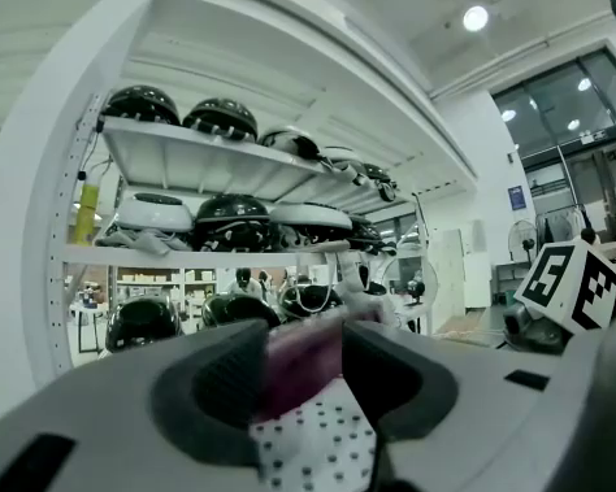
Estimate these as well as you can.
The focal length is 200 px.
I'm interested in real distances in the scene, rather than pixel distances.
Operator: Distance from pixel x=378, y=233 to pixel x=338, y=148?
Robot: roughly 0.52 metres
Operator: Distance from pixel x=389, y=95 to pixel x=476, y=247?
Robot: roughly 3.53 metres
Operator: Distance from pixel x=442, y=239 to pixel x=359, y=170?
Robot: roughly 3.81 metres
Operator: Is pixel x=338, y=148 farther from the camera than pixel x=476, y=247, or is it the other way around?
Robot: pixel x=476, y=247
Operator: How much extra depth does pixel x=389, y=95 have over pixel x=359, y=170?
Robot: roughly 0.31 metres
Operator: Relative to the camera, is pixel x=400, y=265 nearer than pixel x=378, y=233?
Robot: no
Operator: Is pixel x=442, y=239 less than 7.6 metres out from the lens?
Robot: yes
